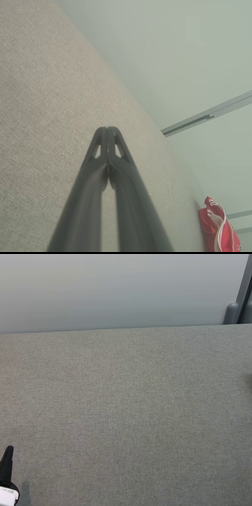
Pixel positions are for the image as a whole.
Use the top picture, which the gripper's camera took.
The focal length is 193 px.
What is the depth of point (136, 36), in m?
0.726
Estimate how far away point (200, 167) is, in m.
1.157
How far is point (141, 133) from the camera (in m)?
0.437
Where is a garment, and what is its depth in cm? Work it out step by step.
Location: (220, 226)
Endpoints: (202, 229), (229, 222)
Size in pixels = √((229 − 202)² + (229 − 222)²) = 28 px
True size ≈ 7.0 cm
Distance = focal length × true size ÷ size in pixels = 193 × 7.0 ÷ 28 = 48.2 cm
